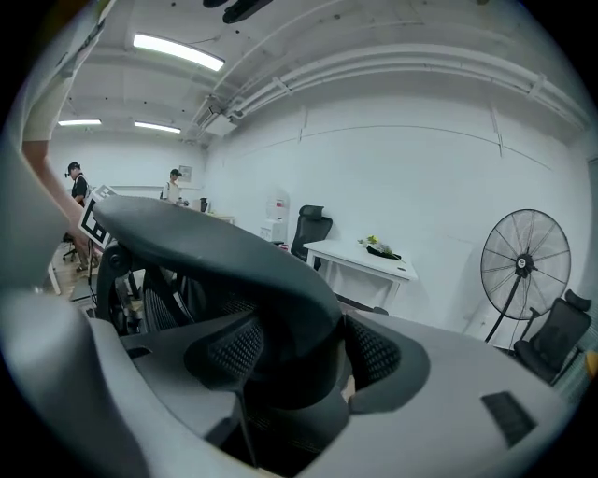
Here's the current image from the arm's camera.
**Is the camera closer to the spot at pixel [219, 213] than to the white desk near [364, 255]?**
no

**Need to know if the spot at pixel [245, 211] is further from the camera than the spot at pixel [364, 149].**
yes

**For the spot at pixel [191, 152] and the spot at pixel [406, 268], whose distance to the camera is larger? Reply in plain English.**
Probably the spot at pixel [191, 152].

